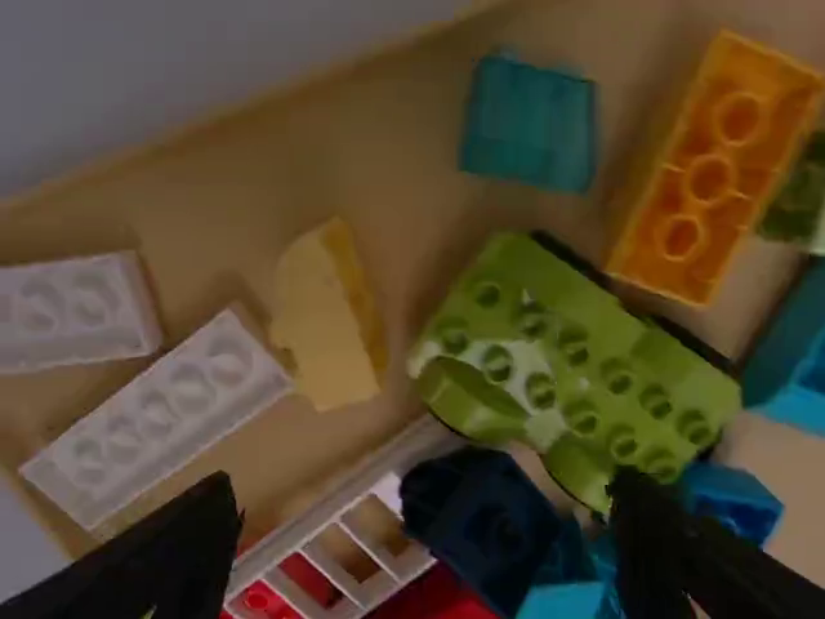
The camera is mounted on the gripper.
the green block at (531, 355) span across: 48 millimeters
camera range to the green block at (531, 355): 142 millimeters
